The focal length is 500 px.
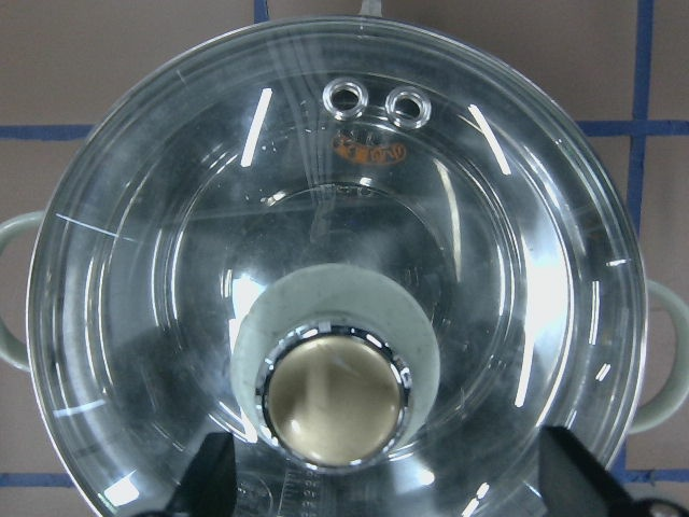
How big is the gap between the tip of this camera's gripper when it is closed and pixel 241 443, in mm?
100

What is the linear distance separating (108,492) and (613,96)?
1.143 ft

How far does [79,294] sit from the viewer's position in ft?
0.655

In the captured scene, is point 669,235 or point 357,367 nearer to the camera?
point 357,367

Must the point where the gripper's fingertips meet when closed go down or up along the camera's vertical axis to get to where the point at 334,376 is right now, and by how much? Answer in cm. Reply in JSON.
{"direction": "up", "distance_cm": 2.6}

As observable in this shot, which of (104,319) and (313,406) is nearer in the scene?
(313,406)

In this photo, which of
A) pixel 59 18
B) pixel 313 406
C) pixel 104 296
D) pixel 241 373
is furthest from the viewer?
pixel 59 18

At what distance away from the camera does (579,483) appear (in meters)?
0.119

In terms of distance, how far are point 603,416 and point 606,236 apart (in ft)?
0.243

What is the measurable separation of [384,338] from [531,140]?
0.342ft

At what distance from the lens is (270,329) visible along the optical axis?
0.158 metres

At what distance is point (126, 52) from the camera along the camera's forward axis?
1.030ft

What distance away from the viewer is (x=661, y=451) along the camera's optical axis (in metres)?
0.342

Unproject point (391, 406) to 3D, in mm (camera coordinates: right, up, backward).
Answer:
(11, -42, -139)

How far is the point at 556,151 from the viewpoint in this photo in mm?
192

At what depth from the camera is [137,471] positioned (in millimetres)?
207

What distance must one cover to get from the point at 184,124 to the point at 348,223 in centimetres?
9.4

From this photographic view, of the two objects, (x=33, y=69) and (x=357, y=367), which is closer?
(x=357, y=367)

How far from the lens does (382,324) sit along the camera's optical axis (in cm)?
15.3

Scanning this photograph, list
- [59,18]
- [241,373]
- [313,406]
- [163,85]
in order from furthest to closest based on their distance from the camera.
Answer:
[59,18] > [163,85] > [241,373] > [313,406]

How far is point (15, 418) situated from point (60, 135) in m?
0.198

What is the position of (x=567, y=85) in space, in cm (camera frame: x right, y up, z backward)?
(13.7, 10.7, -31.4)

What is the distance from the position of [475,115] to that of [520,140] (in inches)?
0.80

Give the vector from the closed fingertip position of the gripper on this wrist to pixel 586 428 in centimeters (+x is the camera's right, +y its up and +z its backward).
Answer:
(8.7, -1.2, -4.7)

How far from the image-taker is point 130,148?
0.195 metres

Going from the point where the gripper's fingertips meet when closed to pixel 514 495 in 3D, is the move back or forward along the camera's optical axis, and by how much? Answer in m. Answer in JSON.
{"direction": "forward", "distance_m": 0.054}

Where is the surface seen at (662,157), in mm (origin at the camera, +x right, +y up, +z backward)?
(200, 63, -319)
